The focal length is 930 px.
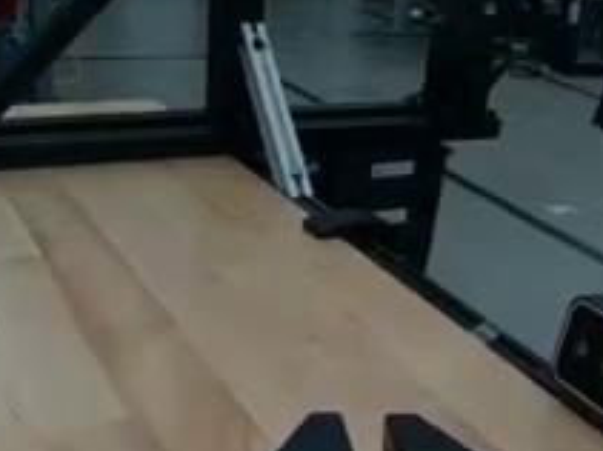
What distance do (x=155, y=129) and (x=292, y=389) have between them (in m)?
0.40

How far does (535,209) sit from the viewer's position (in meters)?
3.17

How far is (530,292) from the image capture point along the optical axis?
8.400ft

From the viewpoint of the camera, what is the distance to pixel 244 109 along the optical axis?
2.630 ft

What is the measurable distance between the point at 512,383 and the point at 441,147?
1.556 ft

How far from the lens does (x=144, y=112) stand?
836 millimetres

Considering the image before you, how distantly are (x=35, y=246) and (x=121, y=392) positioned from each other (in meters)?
0.18

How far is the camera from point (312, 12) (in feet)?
14.73

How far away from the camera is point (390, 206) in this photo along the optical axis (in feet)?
2.96

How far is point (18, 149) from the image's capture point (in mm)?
727

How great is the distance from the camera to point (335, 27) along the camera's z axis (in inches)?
171.57

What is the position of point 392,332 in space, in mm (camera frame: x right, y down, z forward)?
(51, 60, 513)

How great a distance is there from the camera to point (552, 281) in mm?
2657

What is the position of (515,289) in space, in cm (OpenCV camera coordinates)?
(59.3, 18.2, 257.1)

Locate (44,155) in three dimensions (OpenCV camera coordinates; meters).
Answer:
(-0.204, -0.054, 0.737)
